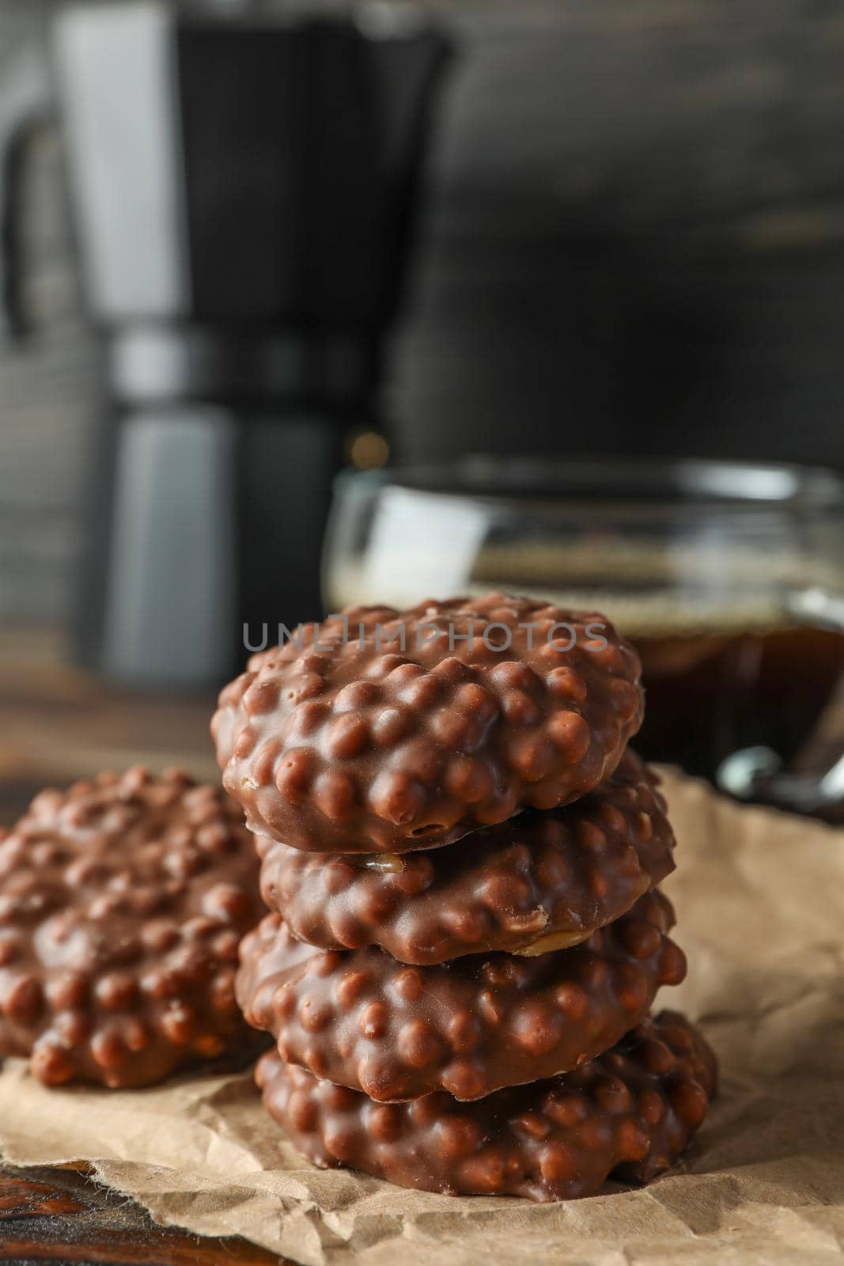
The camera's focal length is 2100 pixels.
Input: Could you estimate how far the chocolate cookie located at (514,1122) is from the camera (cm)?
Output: 29.5cm
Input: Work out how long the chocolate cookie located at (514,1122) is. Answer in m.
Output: 0.059m
